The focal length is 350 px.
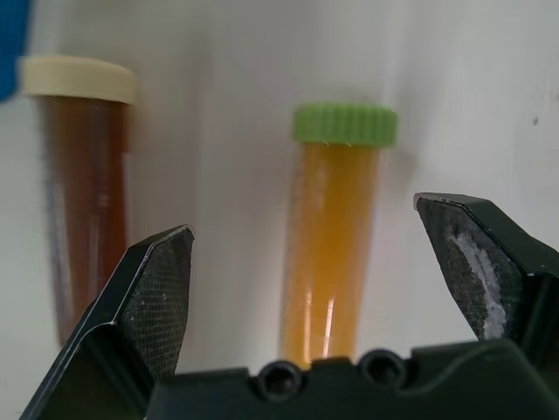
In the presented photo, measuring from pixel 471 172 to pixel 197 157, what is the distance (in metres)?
0.10

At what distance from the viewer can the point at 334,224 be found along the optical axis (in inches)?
4.34

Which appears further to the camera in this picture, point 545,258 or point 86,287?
point 86,287

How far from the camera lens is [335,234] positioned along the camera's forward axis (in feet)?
0.36

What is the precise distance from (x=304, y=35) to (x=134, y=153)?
7.3cm

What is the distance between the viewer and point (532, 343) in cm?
6.1

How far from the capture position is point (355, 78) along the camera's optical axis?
121 mm

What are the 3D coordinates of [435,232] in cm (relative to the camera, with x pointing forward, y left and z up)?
(9.5, -4.4, -0.6)

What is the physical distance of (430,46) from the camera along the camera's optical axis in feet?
0.39

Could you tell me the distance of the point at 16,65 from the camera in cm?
11.9

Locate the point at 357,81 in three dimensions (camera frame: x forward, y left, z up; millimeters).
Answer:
(121, -29, 45)

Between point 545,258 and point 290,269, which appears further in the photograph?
point 290,269

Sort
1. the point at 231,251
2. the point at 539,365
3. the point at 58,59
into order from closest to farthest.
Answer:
1. the point at 539,365
2. the point at 58,59
3. the point at 231,251

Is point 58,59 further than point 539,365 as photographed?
Yes

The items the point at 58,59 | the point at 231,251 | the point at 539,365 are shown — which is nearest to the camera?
the point at 539,365

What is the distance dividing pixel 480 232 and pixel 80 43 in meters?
0.13

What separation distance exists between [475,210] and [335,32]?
3.10 inches

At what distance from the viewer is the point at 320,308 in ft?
0.36

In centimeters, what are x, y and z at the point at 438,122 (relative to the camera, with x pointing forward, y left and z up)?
(12.2, -5.8, 3.1)

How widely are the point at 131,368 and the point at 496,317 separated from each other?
7.2 cm

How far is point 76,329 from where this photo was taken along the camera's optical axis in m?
0.06

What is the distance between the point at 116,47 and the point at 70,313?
9.1 centimetres

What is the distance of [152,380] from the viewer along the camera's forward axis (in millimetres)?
66
